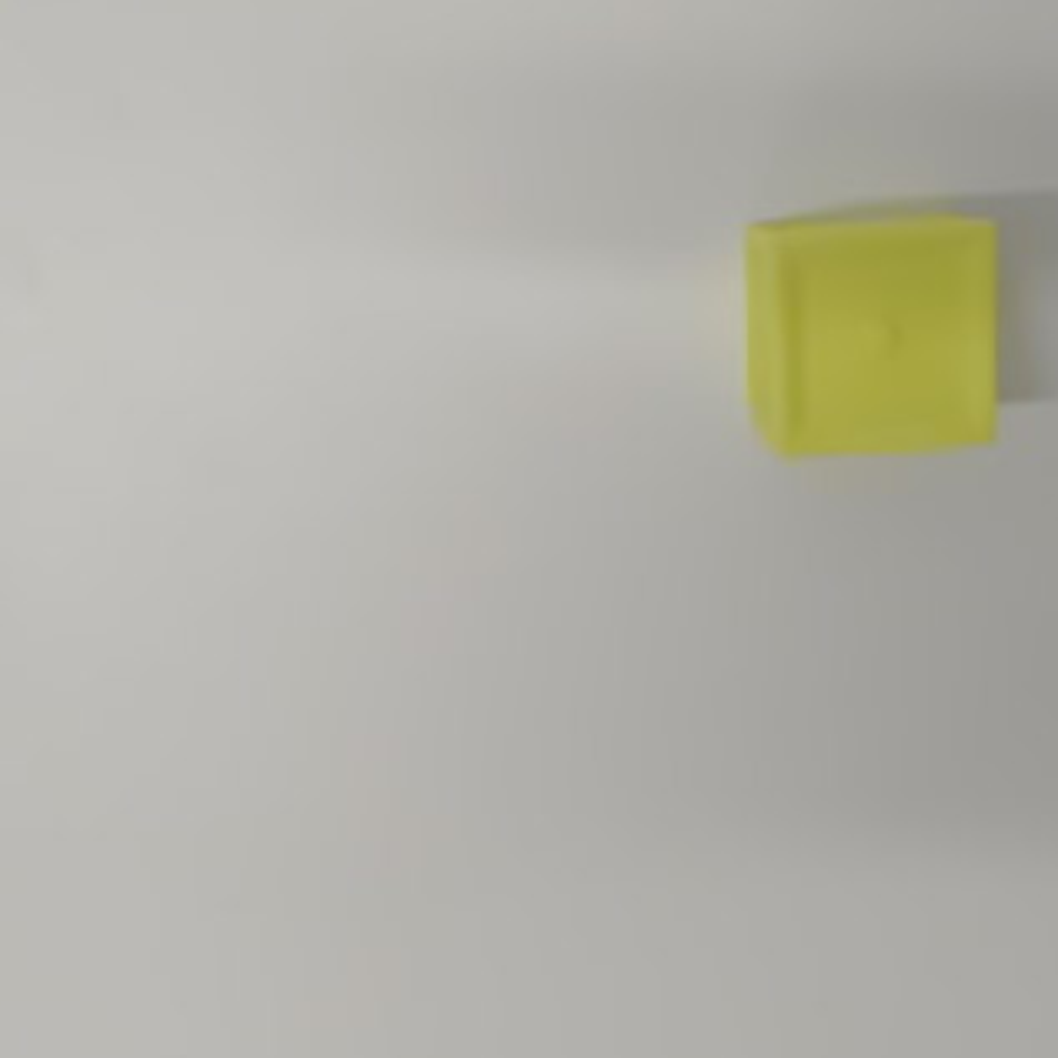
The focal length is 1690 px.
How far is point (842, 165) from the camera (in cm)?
44.7
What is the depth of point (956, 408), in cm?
41.2
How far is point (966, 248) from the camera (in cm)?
41.0
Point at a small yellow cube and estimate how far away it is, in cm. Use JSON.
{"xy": [869, 312], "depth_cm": 40.6}
